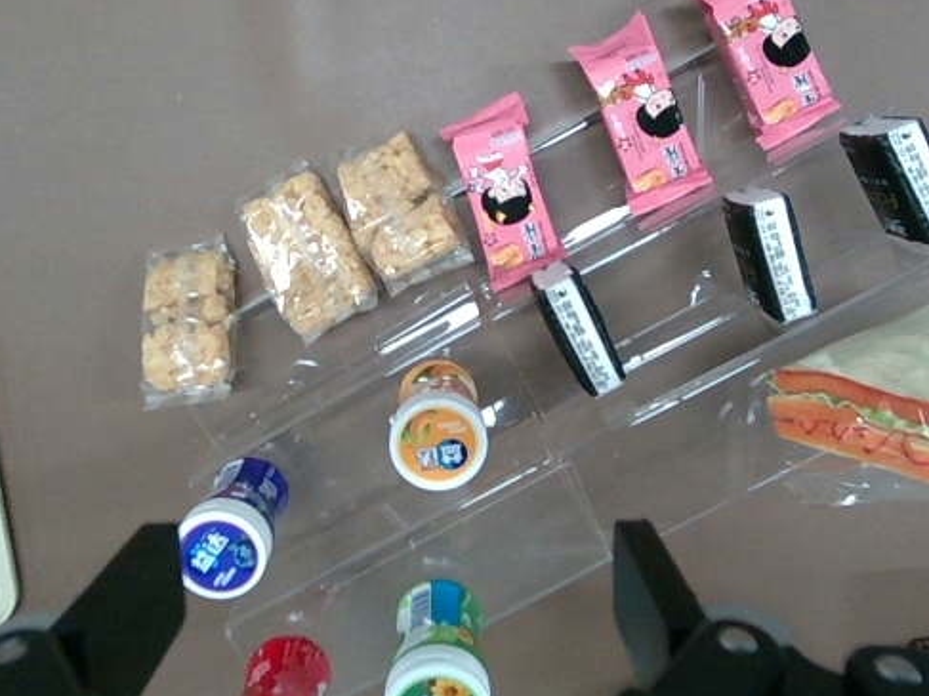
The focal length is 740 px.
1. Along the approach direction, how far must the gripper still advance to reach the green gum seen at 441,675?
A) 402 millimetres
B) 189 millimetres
B
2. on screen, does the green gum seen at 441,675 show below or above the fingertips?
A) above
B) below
B
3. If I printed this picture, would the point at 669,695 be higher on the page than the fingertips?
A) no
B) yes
A
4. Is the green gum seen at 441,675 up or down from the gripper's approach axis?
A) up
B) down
B
